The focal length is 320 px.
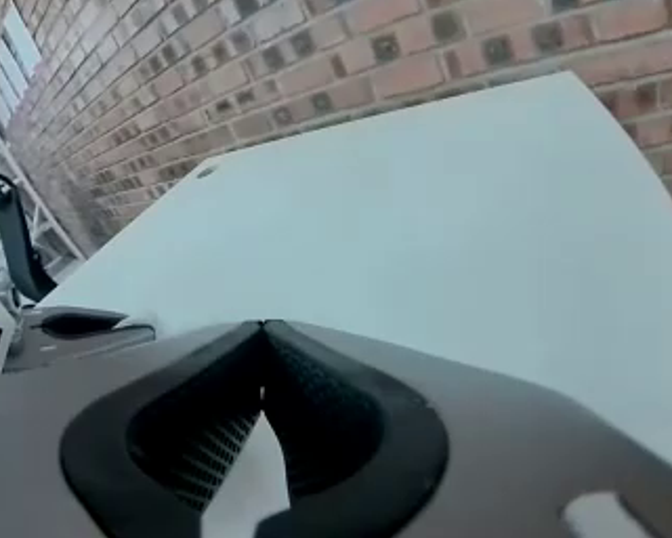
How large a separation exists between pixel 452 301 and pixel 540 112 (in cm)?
28.2

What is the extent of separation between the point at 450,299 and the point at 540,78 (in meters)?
0.396

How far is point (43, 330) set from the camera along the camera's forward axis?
18.5 cm

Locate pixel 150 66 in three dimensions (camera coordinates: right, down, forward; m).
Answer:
(-0.456, -0.488, 0.584)

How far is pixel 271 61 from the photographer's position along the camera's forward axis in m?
0.504

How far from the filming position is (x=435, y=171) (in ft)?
1.129

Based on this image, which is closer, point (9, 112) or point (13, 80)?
point (13, 80)

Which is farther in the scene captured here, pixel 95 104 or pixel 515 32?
pixel 95 104

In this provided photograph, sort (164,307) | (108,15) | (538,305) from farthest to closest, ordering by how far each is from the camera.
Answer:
(108,15) > (164,307) > (538,305)

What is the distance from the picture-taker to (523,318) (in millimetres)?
201

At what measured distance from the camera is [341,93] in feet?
1.704

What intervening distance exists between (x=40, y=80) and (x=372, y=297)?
1.482 m

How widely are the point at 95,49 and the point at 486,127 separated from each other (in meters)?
1.002

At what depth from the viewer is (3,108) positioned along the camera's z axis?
3.455 feet

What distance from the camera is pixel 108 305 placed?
38.3cm

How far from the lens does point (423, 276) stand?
0.258m

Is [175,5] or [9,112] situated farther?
[9,112]

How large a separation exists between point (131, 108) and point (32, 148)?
1.228 meters

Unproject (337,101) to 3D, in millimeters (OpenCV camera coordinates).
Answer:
(12, -304, 536)

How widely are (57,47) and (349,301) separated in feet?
4.002

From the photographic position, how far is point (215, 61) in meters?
0.534

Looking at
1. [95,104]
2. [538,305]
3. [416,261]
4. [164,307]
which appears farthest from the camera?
[95,104]

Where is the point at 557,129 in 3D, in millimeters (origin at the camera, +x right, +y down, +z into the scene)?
(250, -132, 303)
